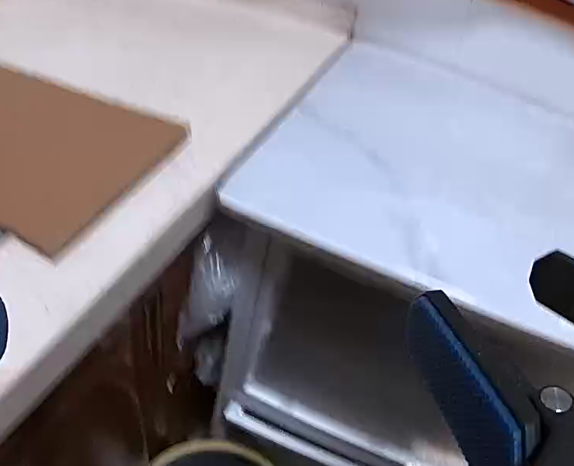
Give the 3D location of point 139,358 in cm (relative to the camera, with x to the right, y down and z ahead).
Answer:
(-13.8, 12.5, 43.8)

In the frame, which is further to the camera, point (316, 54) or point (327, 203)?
point (316, 54)

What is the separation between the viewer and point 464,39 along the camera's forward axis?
55.7cm

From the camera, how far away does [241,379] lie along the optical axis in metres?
0.549

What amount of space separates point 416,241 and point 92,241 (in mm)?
227

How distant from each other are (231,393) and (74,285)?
1.207 ft

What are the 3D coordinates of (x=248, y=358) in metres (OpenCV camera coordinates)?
(-0.038, 0.138, 0.513)

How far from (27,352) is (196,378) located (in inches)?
16.92

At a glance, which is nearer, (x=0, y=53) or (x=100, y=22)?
(x=0, y=53)

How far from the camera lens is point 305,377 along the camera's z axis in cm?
51.2

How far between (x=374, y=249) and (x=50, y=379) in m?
0.226

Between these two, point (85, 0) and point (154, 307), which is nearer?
point (154, 307)

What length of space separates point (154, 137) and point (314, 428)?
39.5cm

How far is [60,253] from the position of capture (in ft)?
0.906

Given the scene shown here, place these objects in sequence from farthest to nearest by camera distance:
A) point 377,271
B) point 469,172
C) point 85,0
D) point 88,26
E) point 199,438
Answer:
point 199,438 > point 85,0 > point 88,26 > point 469,172 > point 377,271

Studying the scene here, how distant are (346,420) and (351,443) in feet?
0.108

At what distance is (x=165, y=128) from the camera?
1.207 feet

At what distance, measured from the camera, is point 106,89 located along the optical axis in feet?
1.390

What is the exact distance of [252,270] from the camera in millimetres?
415

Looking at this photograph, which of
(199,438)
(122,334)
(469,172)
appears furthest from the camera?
(199,438)

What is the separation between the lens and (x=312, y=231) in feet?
1.101

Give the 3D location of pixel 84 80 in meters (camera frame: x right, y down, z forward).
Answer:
(-0.202, -0.152, 0.431)

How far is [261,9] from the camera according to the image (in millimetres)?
639
